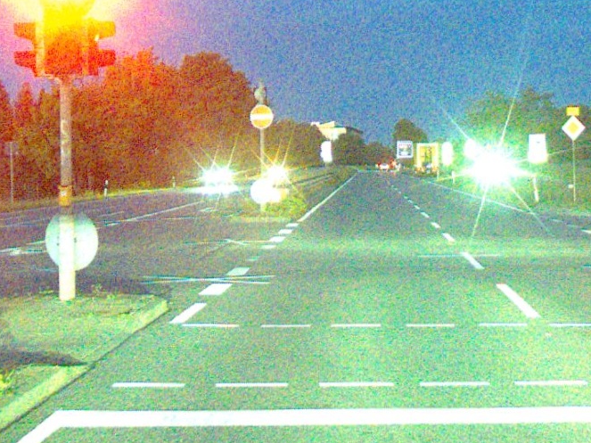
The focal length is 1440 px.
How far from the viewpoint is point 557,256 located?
2428 centimetres

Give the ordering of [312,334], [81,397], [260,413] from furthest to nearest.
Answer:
[312,334]
[81,397]
[260,413]

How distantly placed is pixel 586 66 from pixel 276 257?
27.7m

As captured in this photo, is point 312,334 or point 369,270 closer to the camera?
point 312,334

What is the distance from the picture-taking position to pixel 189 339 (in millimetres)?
12694

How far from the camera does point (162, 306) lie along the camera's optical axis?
14621 millimetres

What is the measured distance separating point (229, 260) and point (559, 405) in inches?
565

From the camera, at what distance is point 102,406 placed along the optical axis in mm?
9223

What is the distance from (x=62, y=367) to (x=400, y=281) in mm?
9206

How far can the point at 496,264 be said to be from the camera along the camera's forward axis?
22.1 meters

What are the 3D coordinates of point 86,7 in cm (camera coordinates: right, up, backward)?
(-215, 209, -1486)

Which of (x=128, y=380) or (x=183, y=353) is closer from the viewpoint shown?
(x=128, y=380)

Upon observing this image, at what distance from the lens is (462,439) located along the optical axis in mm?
7968

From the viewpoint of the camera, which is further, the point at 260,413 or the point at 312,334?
the point at 312,334

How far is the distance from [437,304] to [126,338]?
4.37 metres

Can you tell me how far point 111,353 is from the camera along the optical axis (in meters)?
11.8

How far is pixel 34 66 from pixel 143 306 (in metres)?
2.55

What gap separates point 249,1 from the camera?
3893 cm

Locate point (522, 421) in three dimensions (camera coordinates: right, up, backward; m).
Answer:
(1.34, -1.12, -8.47)

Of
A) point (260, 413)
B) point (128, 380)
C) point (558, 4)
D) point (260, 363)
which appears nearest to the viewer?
point (260, 413)

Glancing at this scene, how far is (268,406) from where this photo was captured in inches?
359

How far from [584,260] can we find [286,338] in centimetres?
1138

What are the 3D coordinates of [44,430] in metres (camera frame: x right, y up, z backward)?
(-1.42, -1.13, -8.37)
